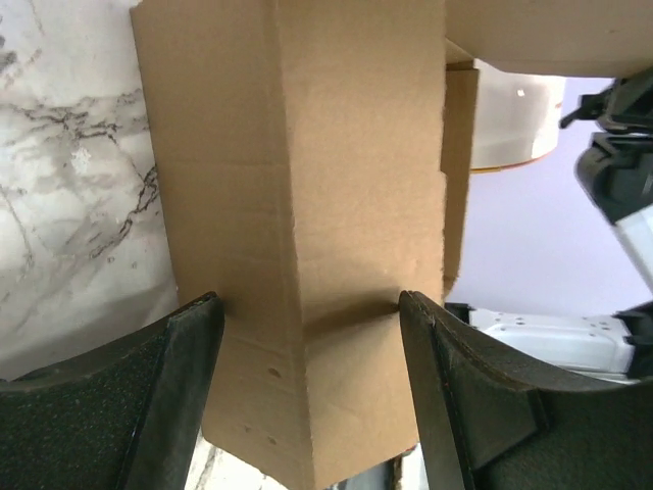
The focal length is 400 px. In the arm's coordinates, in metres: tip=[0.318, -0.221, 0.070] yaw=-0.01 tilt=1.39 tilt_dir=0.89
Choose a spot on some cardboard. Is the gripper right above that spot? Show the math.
Cardboard: at (296, 111)
Where the gripper would land: (175, 295)
Offset right in the picture ≈ -0.041 m (measured in the arm's xy plane; from this camera angle, the point appears right of the landing spot)
Offset up in the picture ≈ 0.056 m
Picture right, in the arm's axes = (cos(yaw), sin(yaw)) = (cos(-0.01), sin(-0.01)) = (1.000, -0.010)
Picture up, in the arm's axes = (-sin(yaw), cos(yaw)) = (0.010, 1.000)
Move = offset right * picture right + offset up * picture up = -0.041 * (1.000, -0.010) + 0.056 * (0.010, 1.000) = (-0.040, 0.056) m
Target = tip + move = (0.318, -0.221) + (-0.040, 0.056) = (0.278, -0.165) m
Distance to move = sqrt((-0.040)^2 + 0.056^2) = 0.069 m
Lined up (within 0.02 m)? 0.069 >= 0.02, so no
